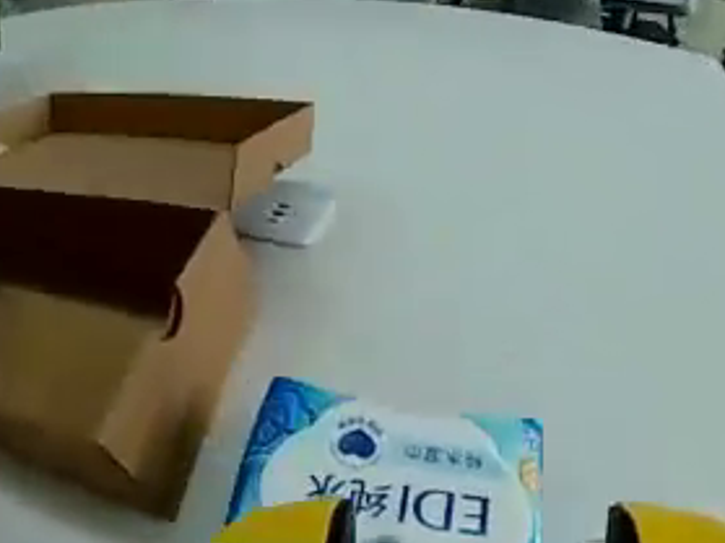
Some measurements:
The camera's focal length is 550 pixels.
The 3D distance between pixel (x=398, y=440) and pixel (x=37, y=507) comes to 23.3 centimetres.
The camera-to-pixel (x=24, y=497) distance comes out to 27.7 centimetres.
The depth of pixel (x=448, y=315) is 37.8 centimetres.
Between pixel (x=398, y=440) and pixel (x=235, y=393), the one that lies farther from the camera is pixel (x=235, y=393).
